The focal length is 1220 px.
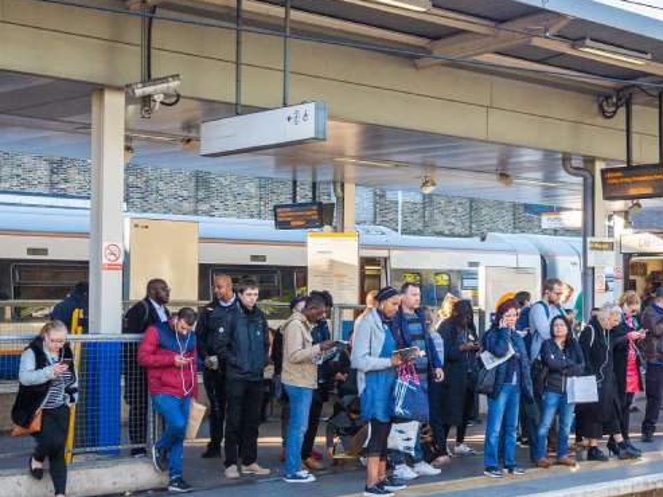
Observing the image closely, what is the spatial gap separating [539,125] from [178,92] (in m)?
6.08

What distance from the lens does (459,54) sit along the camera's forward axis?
1381 cm

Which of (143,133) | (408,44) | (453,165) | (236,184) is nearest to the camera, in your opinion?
(408,44)

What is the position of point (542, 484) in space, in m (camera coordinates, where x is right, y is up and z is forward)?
(1.81, -2.03, 10.32)

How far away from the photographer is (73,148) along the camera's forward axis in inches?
725

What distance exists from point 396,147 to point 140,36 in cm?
579

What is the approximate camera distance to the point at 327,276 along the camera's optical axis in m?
14.9

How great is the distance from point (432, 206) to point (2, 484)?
37.3 m

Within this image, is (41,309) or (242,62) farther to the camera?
(41,309)

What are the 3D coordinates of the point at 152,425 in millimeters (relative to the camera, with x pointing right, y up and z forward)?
(-1487, -1495, 10528)

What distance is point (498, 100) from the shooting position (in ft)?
51.3

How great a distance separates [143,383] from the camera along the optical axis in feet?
34.7

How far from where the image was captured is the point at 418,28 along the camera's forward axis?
13.5m

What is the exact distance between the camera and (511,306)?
1132 cm

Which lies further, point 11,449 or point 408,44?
point 408,44

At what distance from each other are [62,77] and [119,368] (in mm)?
2992

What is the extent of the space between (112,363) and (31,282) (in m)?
10.9

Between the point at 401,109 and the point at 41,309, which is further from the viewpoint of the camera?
the point at 41,309

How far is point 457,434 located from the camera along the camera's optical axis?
13.0 meters

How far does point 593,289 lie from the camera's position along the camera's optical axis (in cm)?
1639

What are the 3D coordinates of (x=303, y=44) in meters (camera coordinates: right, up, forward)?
(-0.28, 2.20, 13.49)

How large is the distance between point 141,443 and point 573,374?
13.5 feet

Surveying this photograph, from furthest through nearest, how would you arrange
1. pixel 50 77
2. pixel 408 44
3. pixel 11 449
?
pixel 408 44 → pixel 50 77 → pixel 11 449
